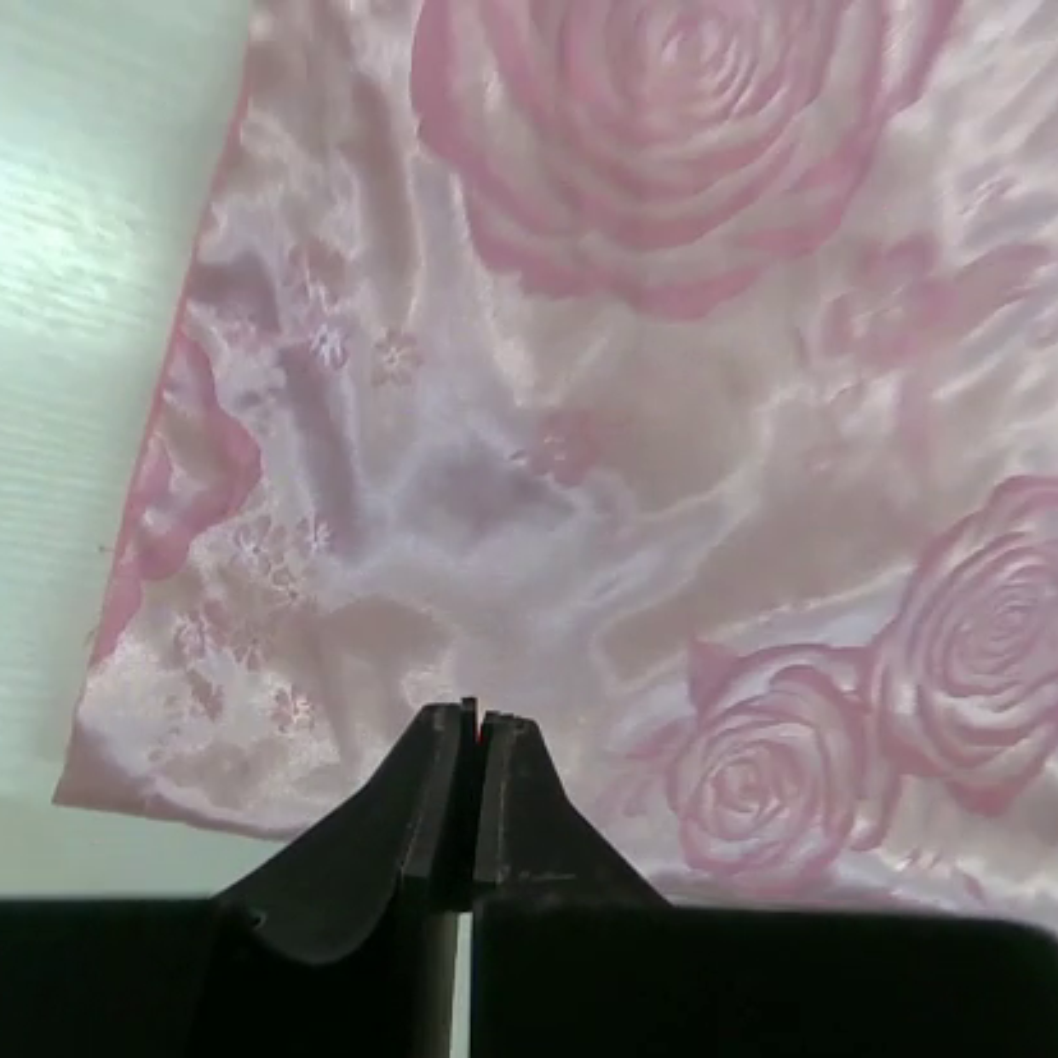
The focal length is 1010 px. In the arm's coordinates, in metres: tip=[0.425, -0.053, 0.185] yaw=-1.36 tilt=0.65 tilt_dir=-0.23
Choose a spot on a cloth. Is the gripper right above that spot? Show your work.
Cloth: pixel (796, 397)
Where the gripper would land: (332, 523)
Gap right in the picture ~ 0.146 m
Gap up in the picture ~ 0.034 m
Picture right, in the arm's axes = (cos(yaw), sin(yaw)) = (cos(-1.36), sin(-1.36)) = (0.209, -0.978)
Picture up, in the arm's axes = (-sin(yaw), cos(yaw)) = (0.978, 0.209)
Move = gap right * picture right + gap up * picture up = 0.146 * (0.209, -0.978) + 0.034 * (0.978, 0.209) = (0.064, -0.136) m
Target = tip + move = (0.425, -0.053) + (0.064, -0.136) = (0.489, -0.189) m
Distance to move = sqrt(0.064**2 + (-0.136)**2) = 0.150 m
Lined up (within 0.02 m)? 0.150 >= 0.02, so no
